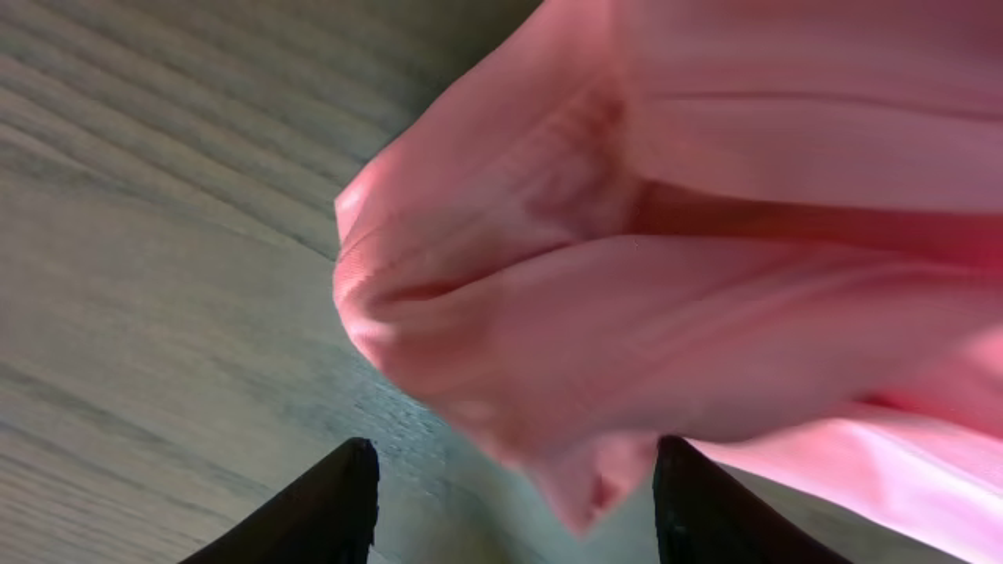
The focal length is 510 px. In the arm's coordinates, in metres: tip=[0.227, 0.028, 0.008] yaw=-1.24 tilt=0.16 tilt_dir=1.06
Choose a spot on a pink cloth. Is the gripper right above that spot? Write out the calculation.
Pink cloth: pixel (674, 224)
Spot straight below the gripper: (511, 407)
Offset right in the picture ≈ 0.029 m
Offset up in the picture ≈ 0.043 m
Picture right, in the arm's axes = (cos(yaw), sin(yaw)) = (cos(-1.24), sin(-1.24)) = (0.325, -0.946)
Picture up, in the arm's axes = (-sin(yaw), cos(yaw)) = (0.946, 0.325)
Move = offset right · picture right + offset up · picture up = 0.029 · (0.325, -0.946) + 0.043 · (0.946, 0.325) = (0.050, -0.013) m
Target = tip + move = (0.227, 0.028) + (0.050, -0.013) = (0.277, 0.015) m
Length of the move = √(0.050² + (-0.013)²) = 0.052 m
Lined up (within 0.02 m)? 0.052 ≥ 0.02, so no
